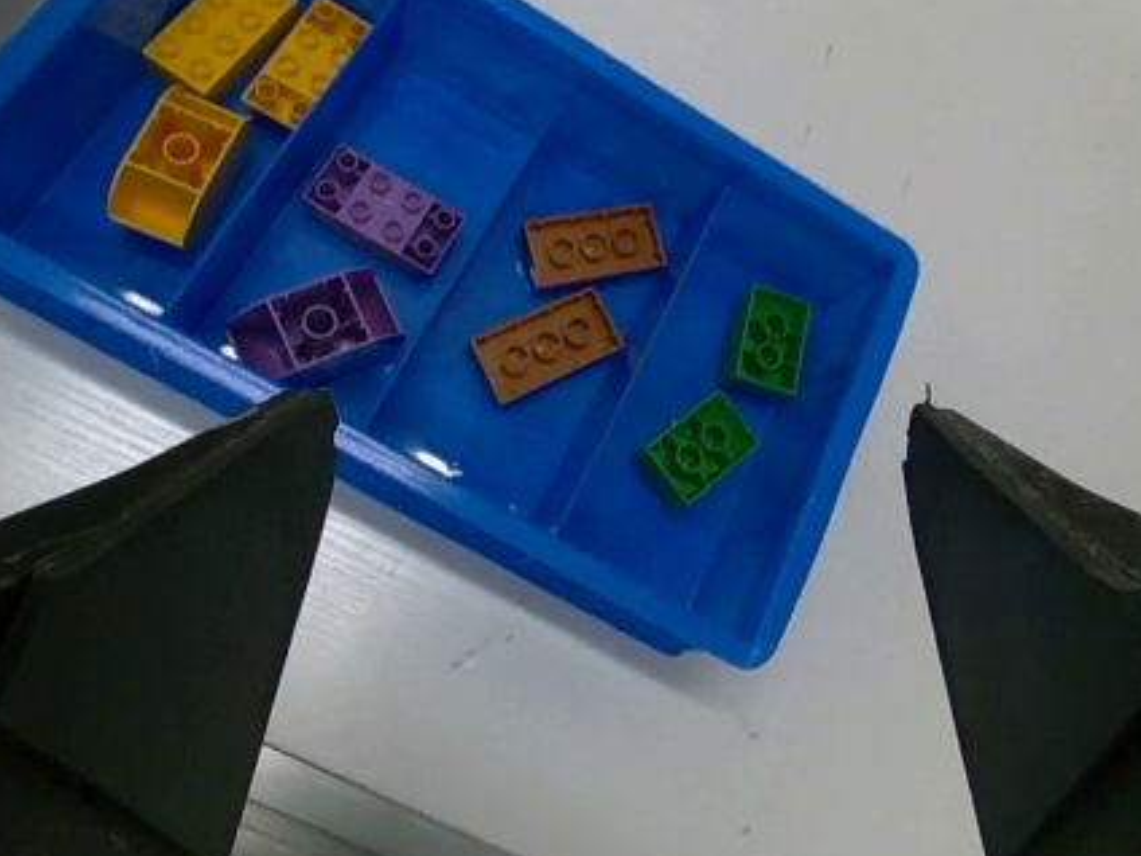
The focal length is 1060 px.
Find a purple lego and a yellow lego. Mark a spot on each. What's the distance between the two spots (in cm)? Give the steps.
Purple lego: at (353, 192), depth ≈ 45.2 cm
Yellow lego: at (240, 12), depth ≈ 45.8 cm
Difference across the image ≈ 9.5 cm
Depth difference = 45.8 − 45.2 = 0.6 cm
Straight-line distance = √(difference across the image² + depth difference²) = √(9.5² + 0.6²) = 9.5 cm
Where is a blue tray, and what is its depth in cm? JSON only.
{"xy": [469, 90], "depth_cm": 49.4}
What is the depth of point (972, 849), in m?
0.484
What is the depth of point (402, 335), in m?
0.424
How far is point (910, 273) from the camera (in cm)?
46.5
